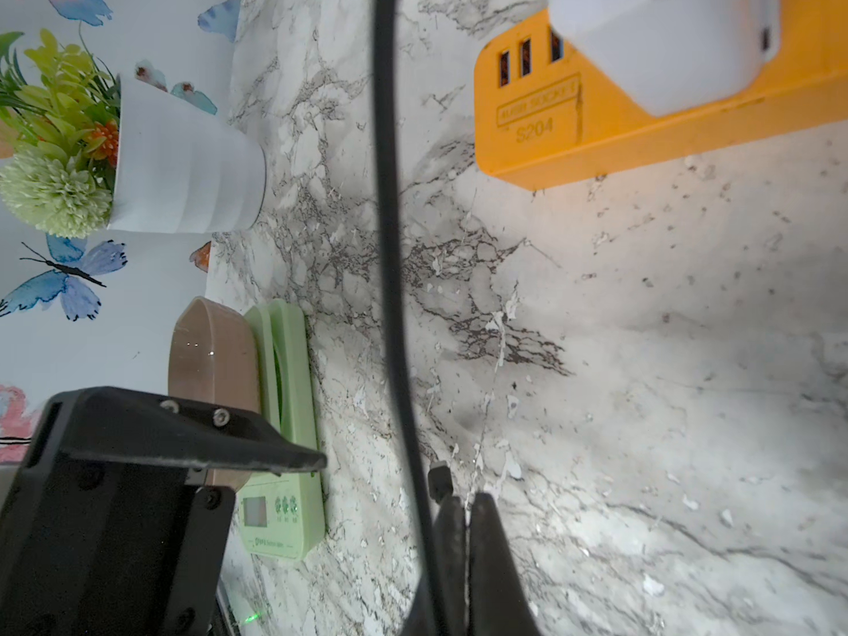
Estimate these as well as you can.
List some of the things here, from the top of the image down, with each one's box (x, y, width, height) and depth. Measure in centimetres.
1. white flower pot: [108, 77, 159, 156], 33.3 cm
2. brown plastic bowl: [168, 297, 93, 192], 25.2 cm

